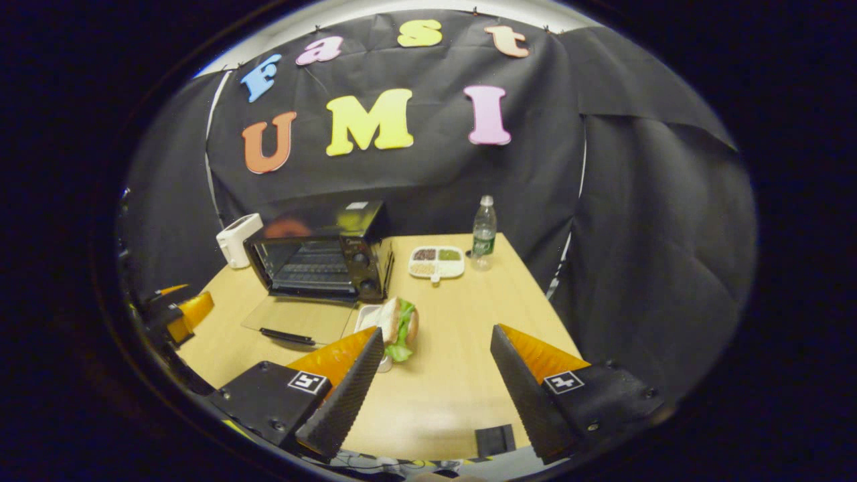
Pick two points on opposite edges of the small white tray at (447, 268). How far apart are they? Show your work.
True size ≈ 15.8 cm
Edge pixels: (409, 261), (464, 261)
Size in pixels = 464 − 409 = 55 px
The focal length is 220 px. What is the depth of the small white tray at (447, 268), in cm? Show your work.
Distance = focal length × true size ÷ size in pixels = 220 × 15.8 ÷ 55 = 63.2 cm
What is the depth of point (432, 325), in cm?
41.5
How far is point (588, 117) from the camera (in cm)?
52.2
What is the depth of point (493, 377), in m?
0.29
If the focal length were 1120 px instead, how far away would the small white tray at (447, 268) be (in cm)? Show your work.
Distance = focal length × true size ÷ size in pixels = 1120 × 15.8 ÷ 55 = 321.7 cm
